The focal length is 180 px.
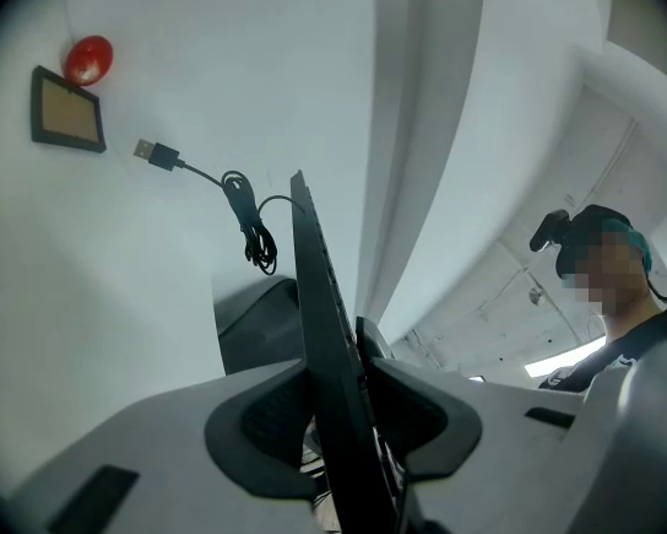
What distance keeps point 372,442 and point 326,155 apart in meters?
0.49

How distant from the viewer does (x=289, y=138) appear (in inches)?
13.80

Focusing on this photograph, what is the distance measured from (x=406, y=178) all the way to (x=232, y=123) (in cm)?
50.1

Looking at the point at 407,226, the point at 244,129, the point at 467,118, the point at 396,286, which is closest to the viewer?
the point at 244,129

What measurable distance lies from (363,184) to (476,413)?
0.55 metres

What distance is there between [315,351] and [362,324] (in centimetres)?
7.1

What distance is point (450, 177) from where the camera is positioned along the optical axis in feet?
1.93

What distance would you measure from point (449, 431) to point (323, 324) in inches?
3.23

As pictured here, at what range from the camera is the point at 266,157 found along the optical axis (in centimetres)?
36.3

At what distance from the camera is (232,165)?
1.122ft

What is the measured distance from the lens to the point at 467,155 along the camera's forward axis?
524 millimetres

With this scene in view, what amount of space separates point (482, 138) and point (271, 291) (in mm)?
971

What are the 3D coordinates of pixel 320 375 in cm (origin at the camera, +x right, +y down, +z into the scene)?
(-0.8, 6.1, 9.5)

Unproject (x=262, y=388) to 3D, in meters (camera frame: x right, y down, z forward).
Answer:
(-0.031, 0.052, 0.068)

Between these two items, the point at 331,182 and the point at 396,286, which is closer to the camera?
the point at 331,182

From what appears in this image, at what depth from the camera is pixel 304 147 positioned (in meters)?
0.38

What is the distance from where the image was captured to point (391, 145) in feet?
1.44

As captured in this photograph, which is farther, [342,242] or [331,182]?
[342,242]

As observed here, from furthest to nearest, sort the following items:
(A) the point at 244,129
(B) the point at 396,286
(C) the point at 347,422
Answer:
1. (B) the point at 396,286
2. (A) the point at 244,129
3. (C) the point at 347,422

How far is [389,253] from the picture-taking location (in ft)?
2.69

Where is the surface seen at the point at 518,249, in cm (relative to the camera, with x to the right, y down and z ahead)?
(201.6, -20.1, 149.2)

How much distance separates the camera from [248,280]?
0.61m

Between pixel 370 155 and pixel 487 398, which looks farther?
pixel 370 155
